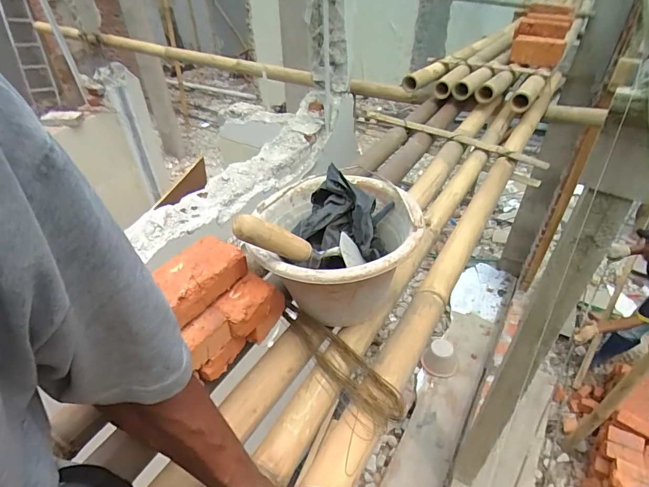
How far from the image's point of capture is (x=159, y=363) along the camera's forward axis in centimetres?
28.2

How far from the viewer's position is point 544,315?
1.287 metres

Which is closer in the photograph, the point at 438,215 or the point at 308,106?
the point at 438,215

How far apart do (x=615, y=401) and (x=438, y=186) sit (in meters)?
2.006

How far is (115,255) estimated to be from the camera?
0.737 ft

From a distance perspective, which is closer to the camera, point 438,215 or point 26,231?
point 26,231

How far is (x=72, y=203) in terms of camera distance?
19.9cm

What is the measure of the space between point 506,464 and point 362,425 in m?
2.169

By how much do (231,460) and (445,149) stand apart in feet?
3.199

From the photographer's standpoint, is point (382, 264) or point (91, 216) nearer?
point (91, 216)

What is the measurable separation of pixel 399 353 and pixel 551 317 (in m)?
0.912

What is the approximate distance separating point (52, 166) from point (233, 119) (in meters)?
1.959

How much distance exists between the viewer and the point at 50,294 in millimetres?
189

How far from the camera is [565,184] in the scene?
252.2cm

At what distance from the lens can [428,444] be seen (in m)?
2.513

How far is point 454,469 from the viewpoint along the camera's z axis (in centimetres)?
221.8

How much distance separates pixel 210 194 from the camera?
4.063ft

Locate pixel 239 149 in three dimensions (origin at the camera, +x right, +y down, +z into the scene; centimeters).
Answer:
(-42.9, -47.7, 198.7)

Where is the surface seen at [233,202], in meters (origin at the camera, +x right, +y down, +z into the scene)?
(-0.286, -0.129, 1.241)

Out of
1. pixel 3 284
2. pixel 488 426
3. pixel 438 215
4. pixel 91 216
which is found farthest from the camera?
pixel 488 426

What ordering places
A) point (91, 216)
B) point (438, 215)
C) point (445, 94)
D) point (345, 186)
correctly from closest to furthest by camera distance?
1. point (91, 216)
2. point (345, 186)
3. point (438, 215)
4. point (445, 94)

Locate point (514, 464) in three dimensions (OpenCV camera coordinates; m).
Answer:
(1.064, 1.234, 2.196)

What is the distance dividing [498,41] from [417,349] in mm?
1473
